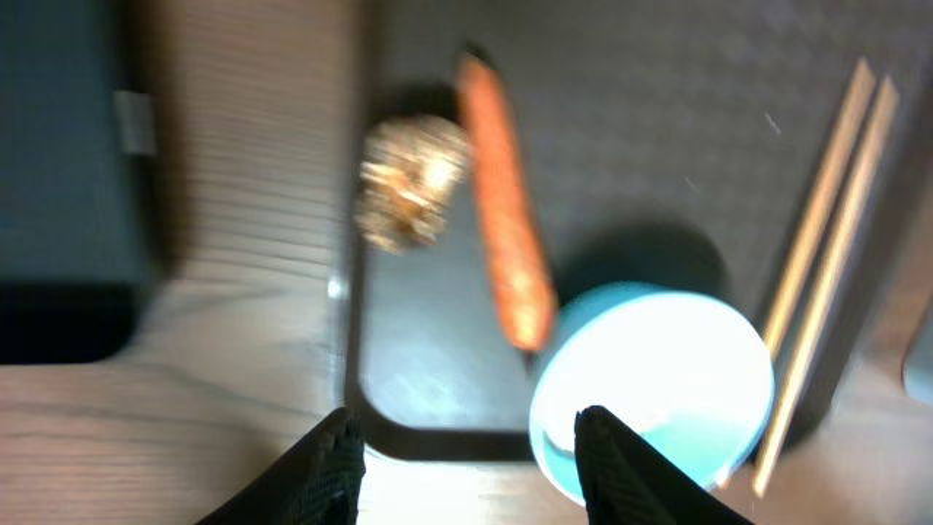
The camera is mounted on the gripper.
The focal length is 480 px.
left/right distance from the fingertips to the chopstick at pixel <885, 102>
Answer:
Estimate: 21.7 cm right.
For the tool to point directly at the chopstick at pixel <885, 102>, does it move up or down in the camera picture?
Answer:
The answer is up.
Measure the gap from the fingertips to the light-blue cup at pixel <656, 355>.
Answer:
It measures 20.7 cm.
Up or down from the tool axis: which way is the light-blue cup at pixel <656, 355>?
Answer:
Go down.
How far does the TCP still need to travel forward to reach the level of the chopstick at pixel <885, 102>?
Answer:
Approximately 18.6 cm.
